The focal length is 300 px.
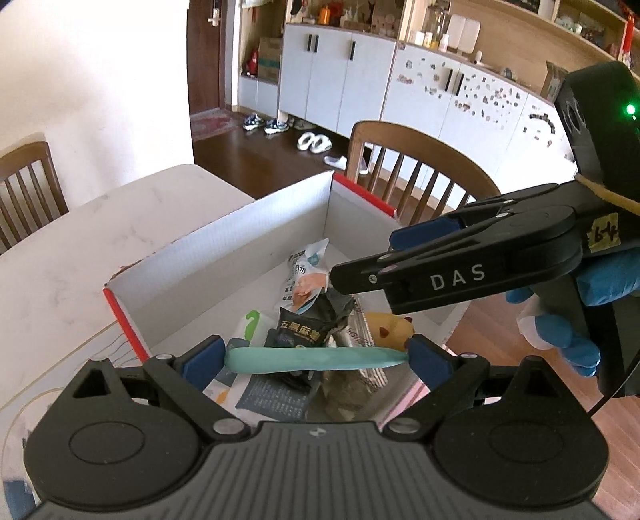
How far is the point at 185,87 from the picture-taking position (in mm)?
921

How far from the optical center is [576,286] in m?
0.107

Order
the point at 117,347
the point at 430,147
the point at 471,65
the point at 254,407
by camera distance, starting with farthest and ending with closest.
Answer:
the point at 471,65
the point at 430,147
the point at 117,347
the point at 254,407

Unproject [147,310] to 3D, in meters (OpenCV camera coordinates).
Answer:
(-0.159, 0.040, 0.244)

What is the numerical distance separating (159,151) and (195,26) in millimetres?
1714

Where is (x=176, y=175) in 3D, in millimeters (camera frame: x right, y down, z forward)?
(-266, -170, 496)

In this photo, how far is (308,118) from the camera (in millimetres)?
2023

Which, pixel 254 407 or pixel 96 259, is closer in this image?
pixel 254 407

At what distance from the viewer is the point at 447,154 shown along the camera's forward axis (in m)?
0.646

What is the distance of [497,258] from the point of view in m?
0.102

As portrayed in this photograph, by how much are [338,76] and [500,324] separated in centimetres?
172.9

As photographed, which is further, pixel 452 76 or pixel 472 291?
pixel 452 76

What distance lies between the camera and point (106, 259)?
0.349 m

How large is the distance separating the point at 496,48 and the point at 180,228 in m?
1.860

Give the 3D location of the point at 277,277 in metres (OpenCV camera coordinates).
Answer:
(-0.051, 0.012, 0.364)

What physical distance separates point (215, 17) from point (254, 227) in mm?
2671

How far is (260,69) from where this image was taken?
6.693ft

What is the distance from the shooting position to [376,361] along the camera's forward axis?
13.7 cm

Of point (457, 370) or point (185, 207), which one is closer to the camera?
point (457, 370)

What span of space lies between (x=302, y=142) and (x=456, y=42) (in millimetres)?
1271

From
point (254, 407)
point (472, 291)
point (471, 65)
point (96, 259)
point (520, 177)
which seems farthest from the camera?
point (520, 177)

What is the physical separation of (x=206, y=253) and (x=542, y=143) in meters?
1.610

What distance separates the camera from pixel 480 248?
0.344 ft
